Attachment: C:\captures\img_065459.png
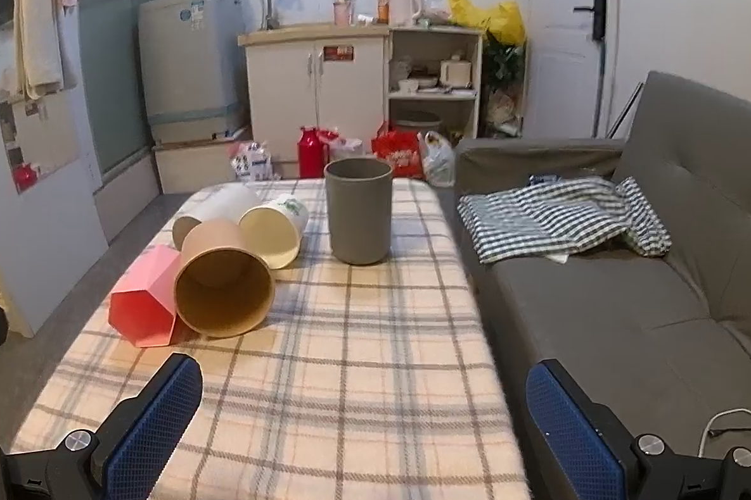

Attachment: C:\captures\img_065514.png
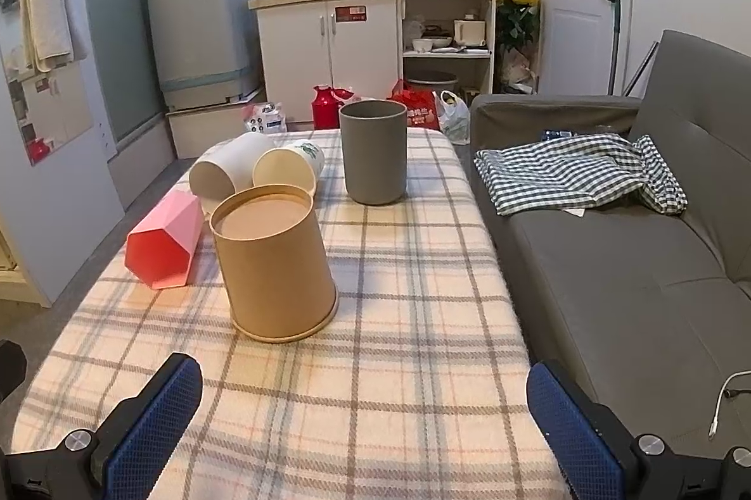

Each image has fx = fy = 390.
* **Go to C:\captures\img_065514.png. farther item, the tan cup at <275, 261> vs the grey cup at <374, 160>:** the grey cup
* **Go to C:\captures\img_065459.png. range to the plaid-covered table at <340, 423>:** 25 cm
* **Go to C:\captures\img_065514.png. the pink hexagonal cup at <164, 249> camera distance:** 31 cm
